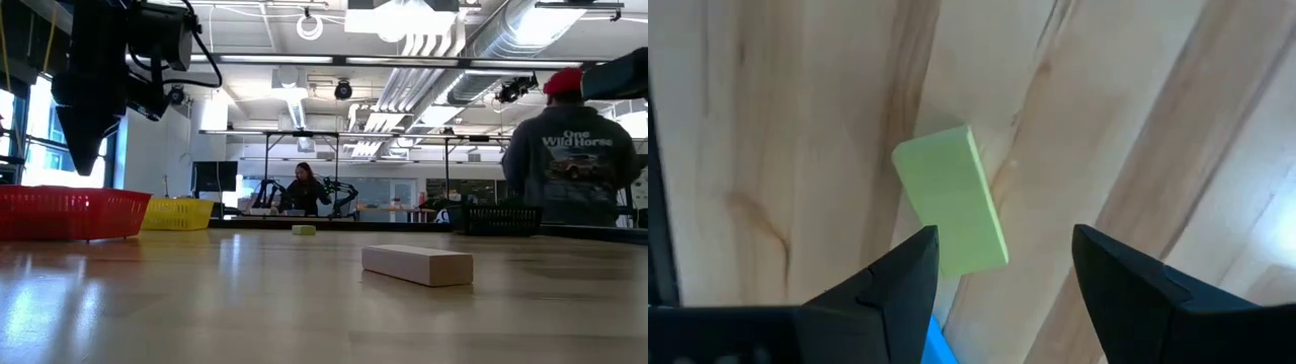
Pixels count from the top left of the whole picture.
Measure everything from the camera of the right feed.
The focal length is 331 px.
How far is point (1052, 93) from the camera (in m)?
0.122
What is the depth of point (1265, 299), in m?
0.173
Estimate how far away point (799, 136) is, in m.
0.126
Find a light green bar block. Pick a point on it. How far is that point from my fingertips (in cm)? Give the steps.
Where the fingertips would meet: at (1010, 238), depth ≈ 10.9 cm
Light green bar block: at (951, 197), depth ≈ 12.4 cm
Forward = object depth − fingertip depth = 12.4 − 10.9 = 1.5 cm
Right of the fingertips ≈ -2.1 cm
Down from the fingertips ≈ -1.3 cm
Distance = √(forward² + right² + down²) = √(1.5² + (-2.1)² + (-1.3)²) = 2.9 cm
